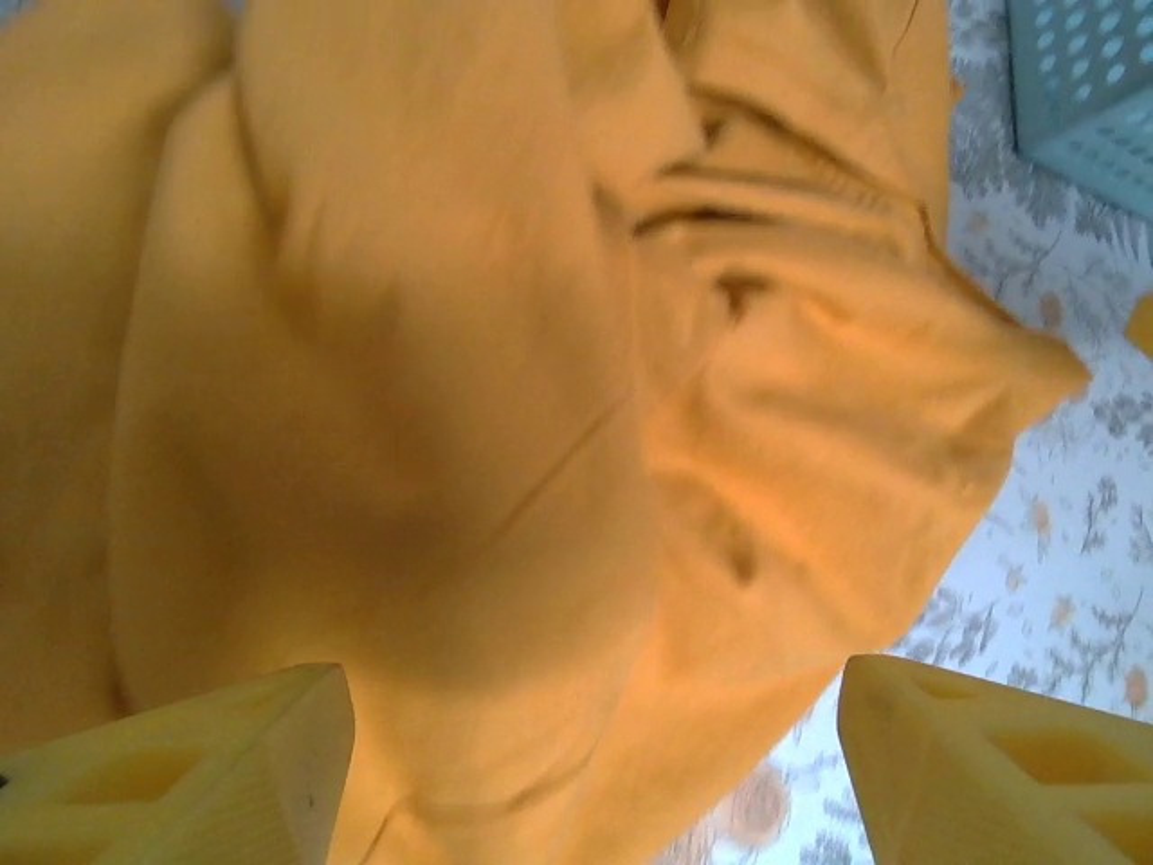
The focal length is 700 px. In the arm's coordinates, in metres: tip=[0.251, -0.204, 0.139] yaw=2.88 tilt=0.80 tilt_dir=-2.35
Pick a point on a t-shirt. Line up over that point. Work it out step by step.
T-shirt: at (451, 397)
Where the gripper would land: (474, 659)
Gap right in the picture ≈ -0.007 m
Gap up in the picture ≈ 0.053 m
Picture right, in the arm's axes = (cos(yaw), sin(yaw)) = (cos(2.88), sin(2.88)) = (-0.966, 0.259)
Picture up, in the arm's axes = (-sin(yaw), cos(yaw)) = (-0.259, -0.966)
Move = gap right × picture right + gap up × picture up = -0.007 × (-0.966, 0.259) + 0.053 × (-0.259, -0.966) = (-0.007, -0.053) m
New position = tip + move = (0.251, -0.204) + (-0.007, -0.053) = (0.244, -0.257) m
Distance to move = √((-0.007)² + (-0.053)²) = 0.053 m
Lined up already (within 0.02 m)? 0.053 ≥ 0.02, so no
